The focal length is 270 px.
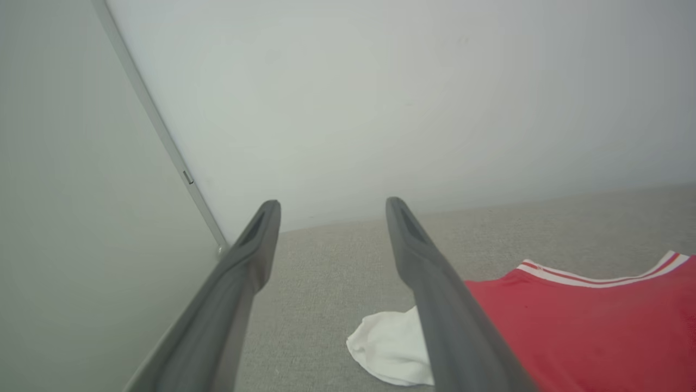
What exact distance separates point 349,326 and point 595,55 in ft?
1.973

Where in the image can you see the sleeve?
[389, 349]

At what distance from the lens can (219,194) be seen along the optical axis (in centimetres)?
69.7

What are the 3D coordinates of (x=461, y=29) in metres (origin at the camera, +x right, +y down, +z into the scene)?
(0.203, -0.281, 0.463)

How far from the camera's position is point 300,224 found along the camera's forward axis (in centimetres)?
69.6

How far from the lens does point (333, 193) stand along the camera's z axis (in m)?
0.641

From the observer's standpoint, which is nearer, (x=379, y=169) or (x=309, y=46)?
(x=309, y=46)

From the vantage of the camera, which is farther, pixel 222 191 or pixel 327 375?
pixel 222 191

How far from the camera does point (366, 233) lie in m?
0.442

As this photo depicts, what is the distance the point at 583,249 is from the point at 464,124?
309mm

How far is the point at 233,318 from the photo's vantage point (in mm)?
66

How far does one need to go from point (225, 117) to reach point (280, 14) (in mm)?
248

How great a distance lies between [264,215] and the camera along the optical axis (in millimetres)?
96

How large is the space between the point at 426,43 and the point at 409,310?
44.9 centimetres

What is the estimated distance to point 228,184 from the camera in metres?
0.679

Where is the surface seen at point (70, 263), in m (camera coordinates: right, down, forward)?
(-0.456, 0.126, 0.412)

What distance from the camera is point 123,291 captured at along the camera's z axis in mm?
485

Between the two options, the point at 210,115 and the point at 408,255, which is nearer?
the point at 408,255
